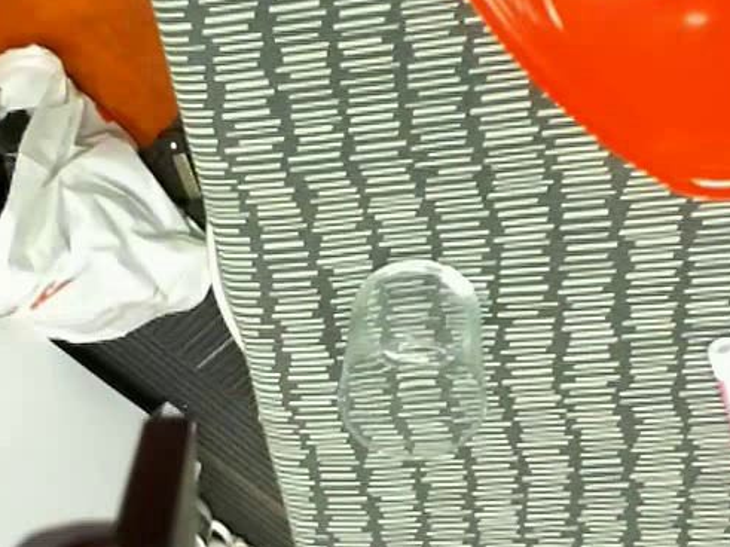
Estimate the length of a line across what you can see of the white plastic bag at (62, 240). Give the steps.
Real span ~ 27.6 cm
Edge pixels: (50, 337), (82, 95)
Span in the image = sqrt((82 - 50)**2 + (337 - 95)**2) = 244 px
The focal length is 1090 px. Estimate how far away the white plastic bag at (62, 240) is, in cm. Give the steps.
Depth = focal length * real span / span in the image = 1090 * 27.6 / 244 = 123.3 cm
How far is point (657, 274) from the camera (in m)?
0.623
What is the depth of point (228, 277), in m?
0.664
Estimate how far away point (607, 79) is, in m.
0.558
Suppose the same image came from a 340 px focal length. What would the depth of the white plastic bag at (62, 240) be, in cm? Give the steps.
Depth = focal length * real span / span in the image = 340 * 27.6 / 244 = 38.5 cm
